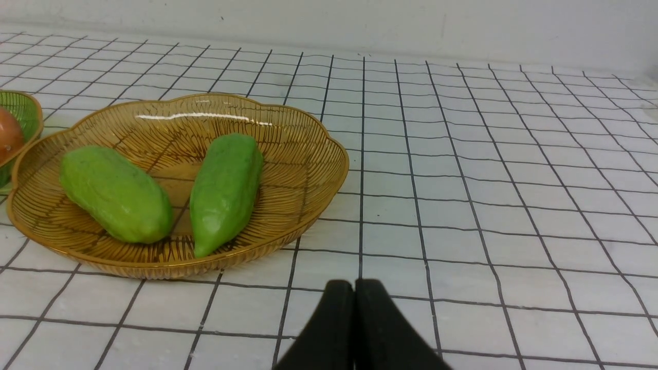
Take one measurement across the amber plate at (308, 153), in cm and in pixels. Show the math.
Actual size ≈ 24.5 cm
Opposite edges: (7, 207), (348, 168)
Size in pixels = √((348 − 7)² + (207 − 168)²) = 343 px
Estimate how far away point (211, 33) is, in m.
0.752
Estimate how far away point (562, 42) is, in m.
0.745
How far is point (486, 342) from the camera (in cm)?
29.6
